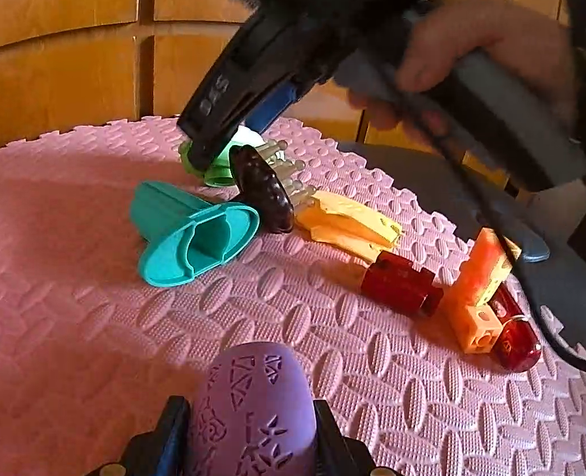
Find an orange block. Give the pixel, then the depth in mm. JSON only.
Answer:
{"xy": [479, 289], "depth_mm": 178}

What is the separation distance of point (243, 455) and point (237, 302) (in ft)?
0.331

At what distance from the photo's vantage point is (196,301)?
0.552 feet

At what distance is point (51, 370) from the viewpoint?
11.4 centimetres

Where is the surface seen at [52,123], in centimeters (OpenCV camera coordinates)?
(-29.9, -16.9, 36.2)

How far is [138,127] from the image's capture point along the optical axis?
0.392m

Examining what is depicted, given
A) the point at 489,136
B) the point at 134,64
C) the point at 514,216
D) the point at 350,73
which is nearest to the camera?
the point at 489,136

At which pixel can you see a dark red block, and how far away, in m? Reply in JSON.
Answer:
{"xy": [399, 282], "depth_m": 0.190}

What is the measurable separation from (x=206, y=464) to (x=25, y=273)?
16.1 cm

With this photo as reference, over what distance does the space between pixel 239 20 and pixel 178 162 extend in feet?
0.886

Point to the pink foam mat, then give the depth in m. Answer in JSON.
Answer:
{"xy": [21, 317], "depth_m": 0.133}

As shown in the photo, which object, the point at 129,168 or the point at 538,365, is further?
the point at 129,168

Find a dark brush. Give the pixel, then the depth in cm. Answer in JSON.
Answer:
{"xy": [262, 191], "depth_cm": 19.8}

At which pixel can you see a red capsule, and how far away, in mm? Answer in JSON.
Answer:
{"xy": [516, 339], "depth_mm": 166}

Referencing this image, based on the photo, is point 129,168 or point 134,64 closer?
point 129,168

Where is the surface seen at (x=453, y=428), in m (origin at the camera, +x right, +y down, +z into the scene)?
(0.078, 0.082, 0.133)

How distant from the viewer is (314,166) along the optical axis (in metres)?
0.358

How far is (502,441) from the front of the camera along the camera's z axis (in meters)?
0.129

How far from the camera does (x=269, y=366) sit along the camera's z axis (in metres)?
0.101

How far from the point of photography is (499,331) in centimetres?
16.9

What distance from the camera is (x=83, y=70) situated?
1.154ft

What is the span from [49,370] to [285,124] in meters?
0.437
